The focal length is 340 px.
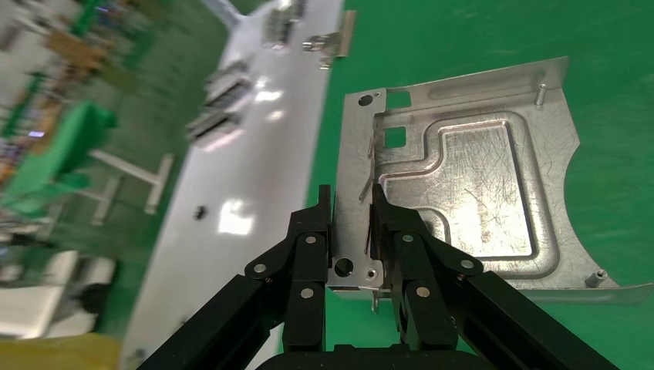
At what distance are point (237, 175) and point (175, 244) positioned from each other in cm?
17.8

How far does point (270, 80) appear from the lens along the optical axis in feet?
2.289

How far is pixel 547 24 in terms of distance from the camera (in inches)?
10.76

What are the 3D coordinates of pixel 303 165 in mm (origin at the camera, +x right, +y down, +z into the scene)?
(-38, -37, 520)

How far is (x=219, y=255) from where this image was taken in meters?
0.538

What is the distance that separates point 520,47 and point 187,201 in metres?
0.613

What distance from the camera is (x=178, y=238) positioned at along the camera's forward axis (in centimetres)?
63.1

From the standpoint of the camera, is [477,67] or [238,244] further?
[238,244]

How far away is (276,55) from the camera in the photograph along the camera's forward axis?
2.398 ft

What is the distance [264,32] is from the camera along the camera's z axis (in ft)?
2.667

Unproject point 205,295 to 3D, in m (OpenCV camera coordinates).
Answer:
(-0.188, 0.164, 0.513)

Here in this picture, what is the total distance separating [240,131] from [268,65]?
17.1 cm

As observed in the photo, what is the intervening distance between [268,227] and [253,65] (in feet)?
1.470

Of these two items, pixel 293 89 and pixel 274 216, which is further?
pixel 293 89

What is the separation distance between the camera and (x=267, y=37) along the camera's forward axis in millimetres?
781

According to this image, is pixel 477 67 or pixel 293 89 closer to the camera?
pixel 477 67

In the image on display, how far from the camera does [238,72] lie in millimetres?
761

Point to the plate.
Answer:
(471, 186)
